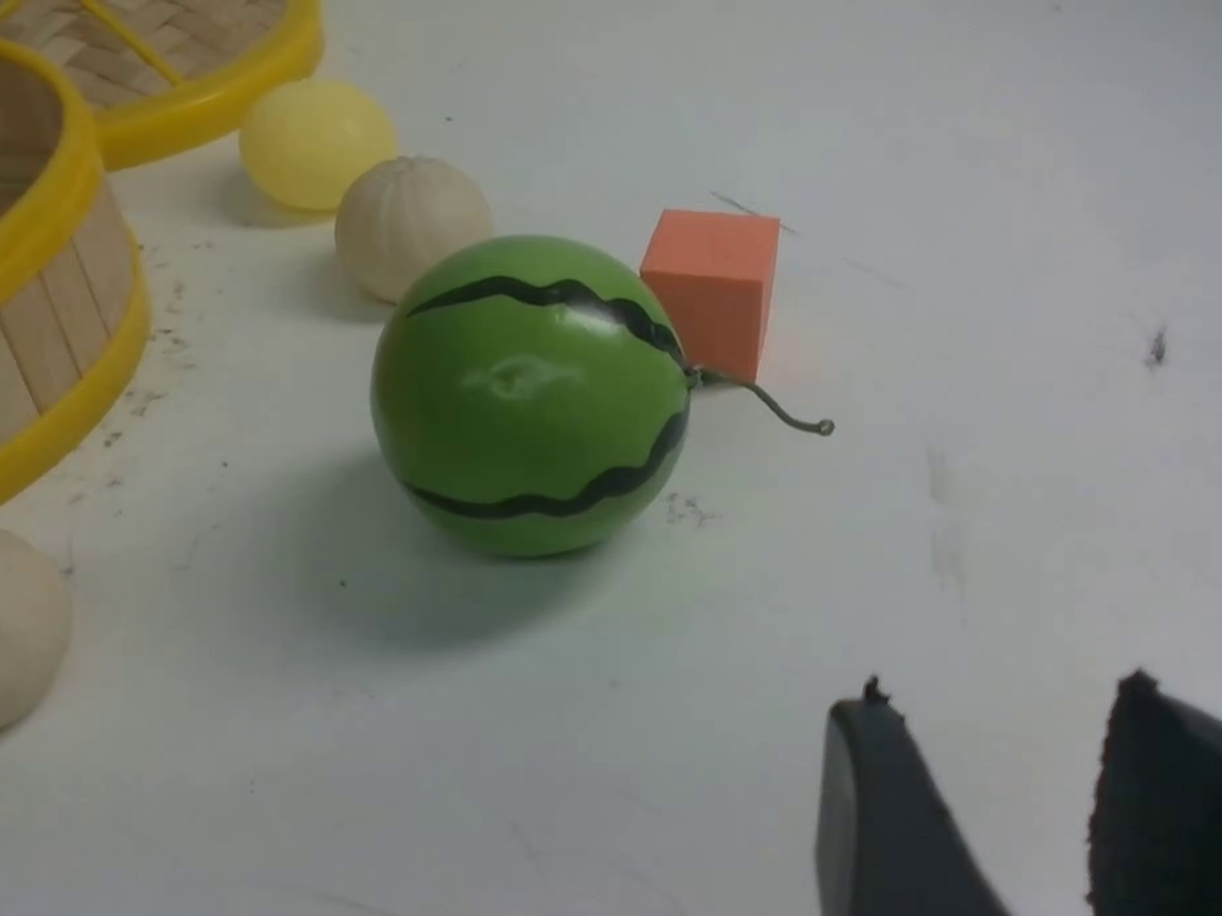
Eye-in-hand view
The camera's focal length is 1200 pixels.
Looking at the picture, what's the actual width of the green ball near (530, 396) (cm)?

6.9 centimeters or so.

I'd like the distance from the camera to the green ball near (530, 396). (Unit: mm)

Looks like 248 millimeters.

